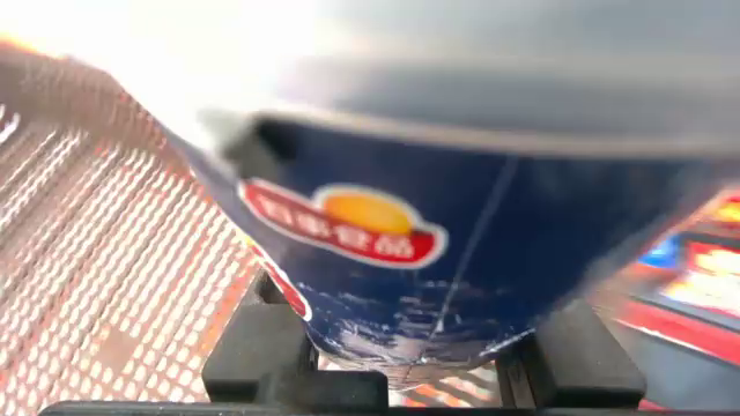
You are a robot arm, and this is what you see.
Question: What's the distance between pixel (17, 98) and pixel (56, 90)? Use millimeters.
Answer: 53

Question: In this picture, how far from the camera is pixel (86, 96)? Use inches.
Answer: 11.8

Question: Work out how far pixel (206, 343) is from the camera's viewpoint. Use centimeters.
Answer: 25.3

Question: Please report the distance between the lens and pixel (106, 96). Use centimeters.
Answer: 28.9

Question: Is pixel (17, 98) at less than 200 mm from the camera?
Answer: no

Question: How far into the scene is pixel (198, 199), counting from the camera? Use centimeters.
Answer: 29.5

